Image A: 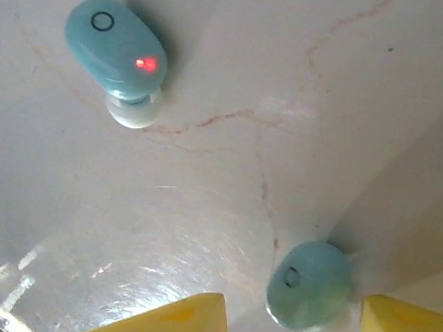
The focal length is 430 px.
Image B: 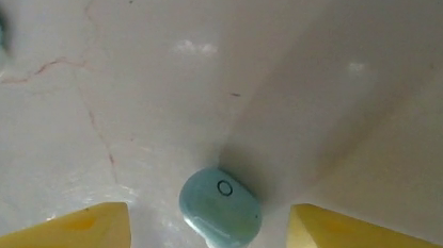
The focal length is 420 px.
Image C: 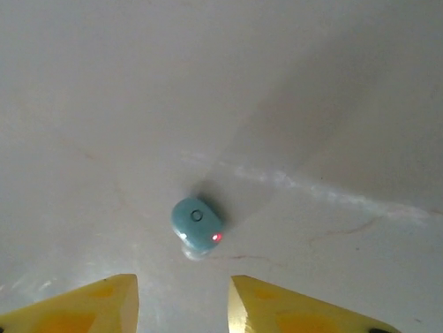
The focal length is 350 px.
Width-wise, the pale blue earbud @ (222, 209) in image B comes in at 2.1cm.
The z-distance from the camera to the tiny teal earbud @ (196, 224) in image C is 12.6cm.
